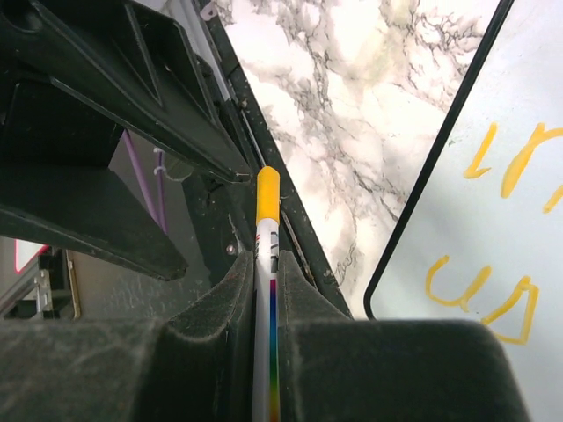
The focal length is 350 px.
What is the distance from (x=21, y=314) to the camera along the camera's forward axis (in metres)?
0.705

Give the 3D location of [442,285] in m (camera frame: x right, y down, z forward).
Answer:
(0.101, 0.046, 0.218)

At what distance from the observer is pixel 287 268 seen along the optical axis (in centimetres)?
12.0

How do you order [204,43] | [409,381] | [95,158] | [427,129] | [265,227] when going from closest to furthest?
[409,381] → [265,227] → [95,158] → [427,129] → [204,43]

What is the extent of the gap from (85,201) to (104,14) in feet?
0.252

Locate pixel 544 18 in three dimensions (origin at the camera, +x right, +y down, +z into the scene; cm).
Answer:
(11.5, -8.6, 15.1)

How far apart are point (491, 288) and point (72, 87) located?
22.3cm

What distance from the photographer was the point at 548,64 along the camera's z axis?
154 mm

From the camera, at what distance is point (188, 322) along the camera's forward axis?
0.245 ft

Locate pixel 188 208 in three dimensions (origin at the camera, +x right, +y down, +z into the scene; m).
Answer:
(-0.130, -0.006, 0.473)

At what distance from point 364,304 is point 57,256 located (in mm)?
638

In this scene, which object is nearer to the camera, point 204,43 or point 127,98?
point 127,98

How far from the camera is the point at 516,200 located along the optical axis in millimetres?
177

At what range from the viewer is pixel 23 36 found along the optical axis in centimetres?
9.8

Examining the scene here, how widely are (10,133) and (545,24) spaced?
0.234 metres

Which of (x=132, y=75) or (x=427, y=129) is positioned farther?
(x=427, y=129)

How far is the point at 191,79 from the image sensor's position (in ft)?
0.470

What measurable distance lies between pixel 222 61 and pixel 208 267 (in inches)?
11.72

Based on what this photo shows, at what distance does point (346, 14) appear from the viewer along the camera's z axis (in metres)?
0.384

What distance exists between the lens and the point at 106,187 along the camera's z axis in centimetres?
16.8

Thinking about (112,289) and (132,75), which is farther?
(112,289)

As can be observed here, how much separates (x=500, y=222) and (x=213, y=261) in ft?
1.064

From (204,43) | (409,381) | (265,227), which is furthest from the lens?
(204,43)
